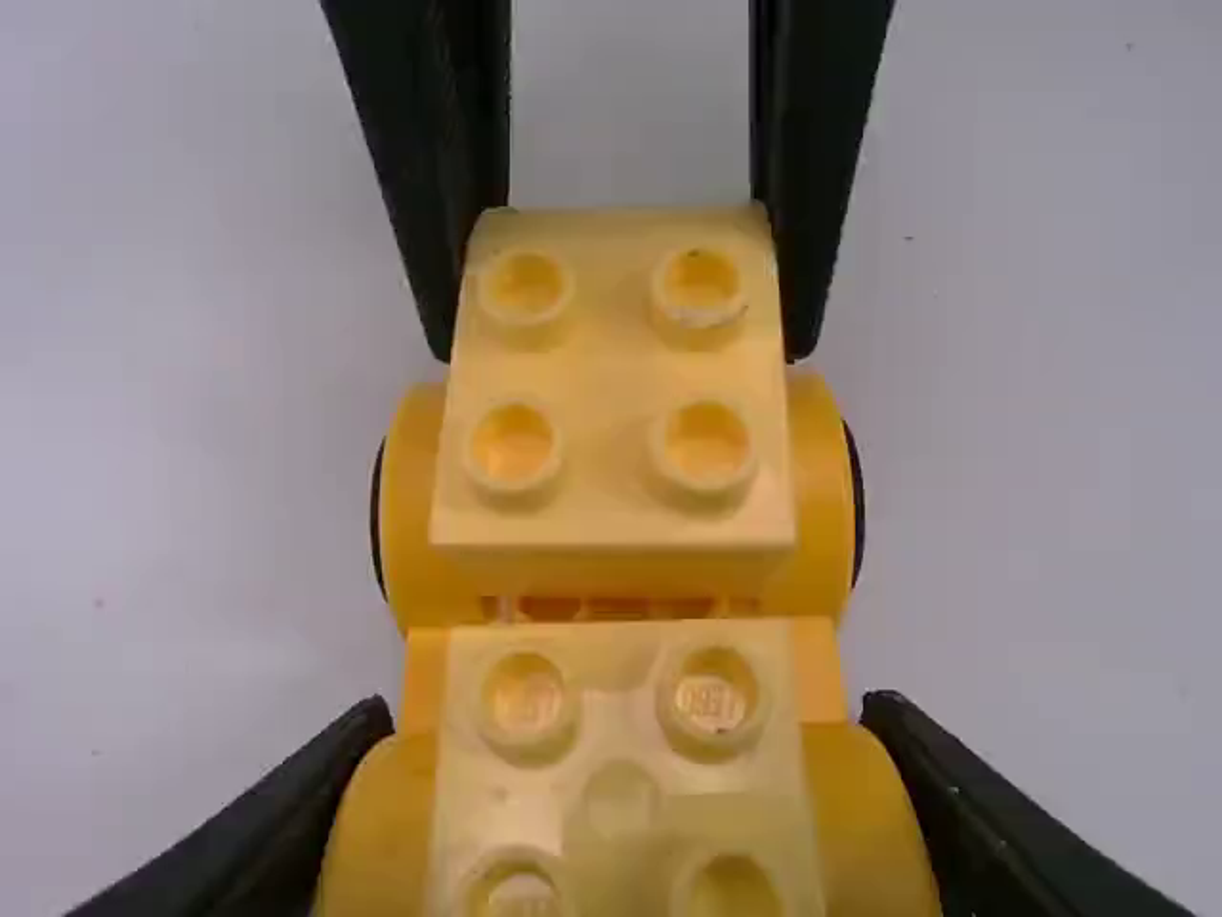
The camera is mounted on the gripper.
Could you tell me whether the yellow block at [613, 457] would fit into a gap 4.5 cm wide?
Yes.
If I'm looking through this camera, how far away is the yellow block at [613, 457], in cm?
7
